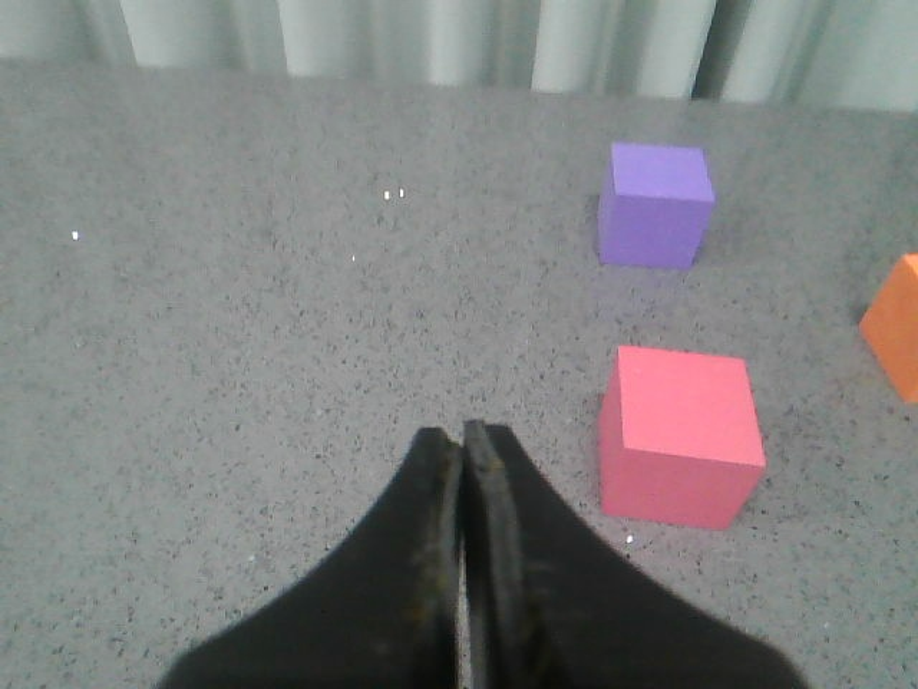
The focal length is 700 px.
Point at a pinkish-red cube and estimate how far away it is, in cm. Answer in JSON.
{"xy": [680, 438], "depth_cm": 31.0}
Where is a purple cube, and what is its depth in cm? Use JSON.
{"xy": [657, 194], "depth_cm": 44.1}
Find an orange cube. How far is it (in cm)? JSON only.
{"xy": [891, 319], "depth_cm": 41.4}
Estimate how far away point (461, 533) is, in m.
0.109
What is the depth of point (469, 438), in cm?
11.6
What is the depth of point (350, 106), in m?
0.625
